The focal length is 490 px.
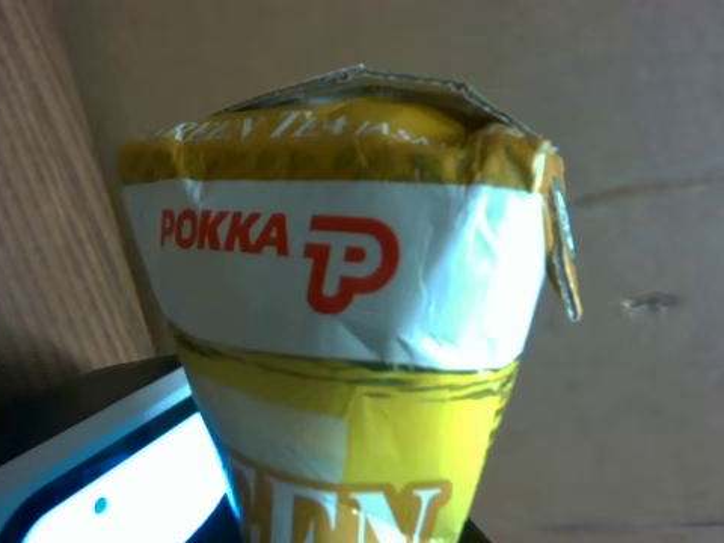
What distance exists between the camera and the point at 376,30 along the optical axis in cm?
20.7

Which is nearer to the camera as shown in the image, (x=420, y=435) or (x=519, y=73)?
(x=420, y=435)

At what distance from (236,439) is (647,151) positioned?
0.641 feet

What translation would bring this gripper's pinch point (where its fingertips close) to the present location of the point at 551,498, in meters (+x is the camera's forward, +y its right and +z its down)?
(0.135, 0.092, 0.071)

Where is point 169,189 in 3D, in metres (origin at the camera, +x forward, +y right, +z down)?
(0.061, -0.025, -0.010)

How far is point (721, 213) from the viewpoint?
0.630 feet

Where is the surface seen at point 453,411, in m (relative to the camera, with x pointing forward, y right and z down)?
(0.058, 0.011, 0.016)

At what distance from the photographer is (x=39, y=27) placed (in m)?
0.213

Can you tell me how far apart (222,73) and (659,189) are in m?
0.194

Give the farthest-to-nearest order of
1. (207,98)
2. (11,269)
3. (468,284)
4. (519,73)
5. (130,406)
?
1. (207,98)
2. (519,73)
3. (11,269)
4. (130,406)
5. (468,284)

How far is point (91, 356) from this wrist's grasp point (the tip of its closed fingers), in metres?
0.158

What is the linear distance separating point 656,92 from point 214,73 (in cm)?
18.6

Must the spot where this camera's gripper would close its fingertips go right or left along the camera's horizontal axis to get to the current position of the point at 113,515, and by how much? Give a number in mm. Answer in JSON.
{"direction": "left", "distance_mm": 58}

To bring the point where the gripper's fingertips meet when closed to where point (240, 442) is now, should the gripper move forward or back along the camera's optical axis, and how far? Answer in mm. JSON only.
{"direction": "back", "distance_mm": 34}

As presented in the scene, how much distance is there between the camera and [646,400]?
21.2cm

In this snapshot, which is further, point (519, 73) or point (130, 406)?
point (519, 73)

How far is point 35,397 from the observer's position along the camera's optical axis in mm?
177

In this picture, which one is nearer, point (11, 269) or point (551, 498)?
point (11, 269)

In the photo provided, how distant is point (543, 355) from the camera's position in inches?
8.58

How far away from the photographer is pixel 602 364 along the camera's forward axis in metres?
0.213

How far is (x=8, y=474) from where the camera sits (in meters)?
0.102

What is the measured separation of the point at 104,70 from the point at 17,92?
0.051 m

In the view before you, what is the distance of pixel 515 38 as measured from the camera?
19.6 centimetres

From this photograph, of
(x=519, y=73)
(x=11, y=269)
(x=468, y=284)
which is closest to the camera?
(x=468, y=284)

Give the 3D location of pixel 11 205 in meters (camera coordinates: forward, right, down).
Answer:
(0.183, -0.137, -0.026)

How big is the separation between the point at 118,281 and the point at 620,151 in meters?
0.227

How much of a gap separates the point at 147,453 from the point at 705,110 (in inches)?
8.78
